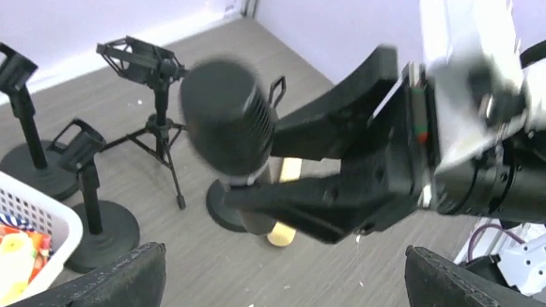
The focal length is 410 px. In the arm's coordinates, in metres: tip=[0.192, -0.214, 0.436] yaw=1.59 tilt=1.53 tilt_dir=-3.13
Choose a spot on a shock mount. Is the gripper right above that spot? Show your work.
Shock mount: pixel (147, 68)
Going straight down, the gripper lands: below the picture
Gap right in the picture: about -0.107 m
Gap up in the picture: about 0.278 m
Picture right, in the arm's axes = (cos(yaw), sin(yaw)) = (cos(1.59), sin(1.59)) = (-0.019, 1.000)
Picture up, in the arm's axes = (-sin(yaw), cos(yaw)) = (-1.000, -0.019)
Move = gap right * picture right + gap up * picture up = -0.107 * (-0.019, 1.000) + 0.278 * (-1.000, -0.019) = (-0.276, -0.112) m
New position = tip + move = (0.192, -0.214) + (-0.276, -0.112) = (-0.084, -0.326) m
Length of the move = sqrt((-0.276)^2 + (-0.112)^2) = 0.298 m
Lined up (within 0.02 m)? 0.298 >= 0.02, so no
